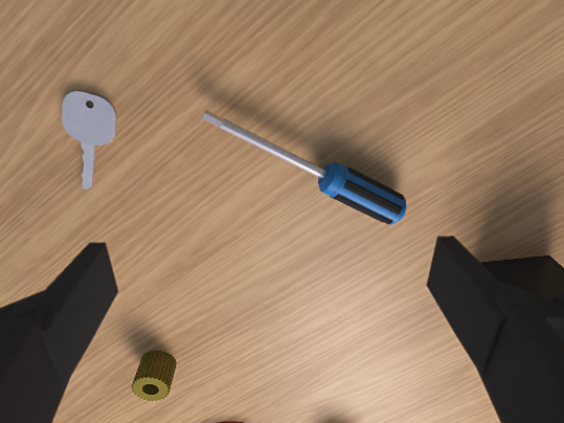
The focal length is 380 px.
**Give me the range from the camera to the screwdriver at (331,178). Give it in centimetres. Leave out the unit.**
19.8

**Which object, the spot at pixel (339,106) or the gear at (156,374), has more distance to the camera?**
gear at (156,374)

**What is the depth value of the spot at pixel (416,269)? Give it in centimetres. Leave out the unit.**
25.1

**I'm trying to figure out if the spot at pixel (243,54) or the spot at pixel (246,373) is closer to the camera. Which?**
spot at pixel (243,54)

